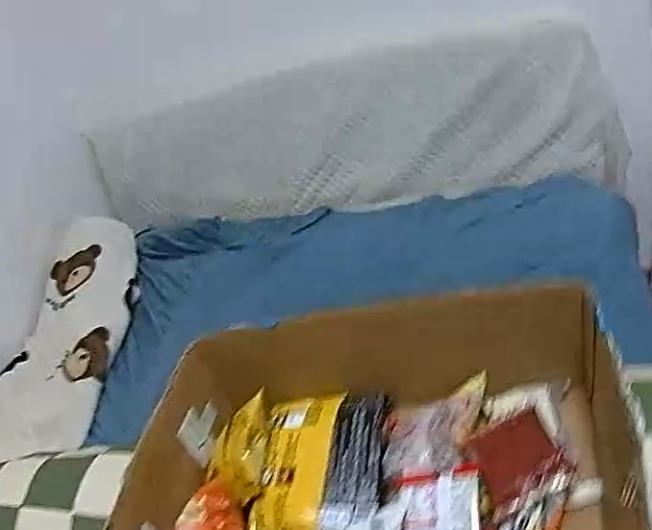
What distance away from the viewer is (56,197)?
1707 mm

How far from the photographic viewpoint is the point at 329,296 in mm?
1396

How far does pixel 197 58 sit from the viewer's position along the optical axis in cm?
172.4

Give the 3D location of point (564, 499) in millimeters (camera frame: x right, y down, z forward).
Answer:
(157, 153, 348)

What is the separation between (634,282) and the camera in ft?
3.793

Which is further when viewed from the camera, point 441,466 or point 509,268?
point 509,268

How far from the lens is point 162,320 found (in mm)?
1525

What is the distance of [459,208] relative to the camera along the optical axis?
157.7cm

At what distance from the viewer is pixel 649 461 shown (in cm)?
37.2

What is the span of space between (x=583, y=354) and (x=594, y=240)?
3.177ft

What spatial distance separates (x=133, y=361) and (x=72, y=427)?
24.0 centimetres

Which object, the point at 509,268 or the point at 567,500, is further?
the point at 509,268

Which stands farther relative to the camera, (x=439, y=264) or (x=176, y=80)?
(x=176, y=80)

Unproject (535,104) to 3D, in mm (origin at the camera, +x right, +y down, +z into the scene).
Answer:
(548, -469, 1547)

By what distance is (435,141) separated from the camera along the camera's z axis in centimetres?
165.9

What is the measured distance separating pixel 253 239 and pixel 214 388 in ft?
4.047

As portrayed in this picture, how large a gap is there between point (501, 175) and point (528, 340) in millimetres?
1298
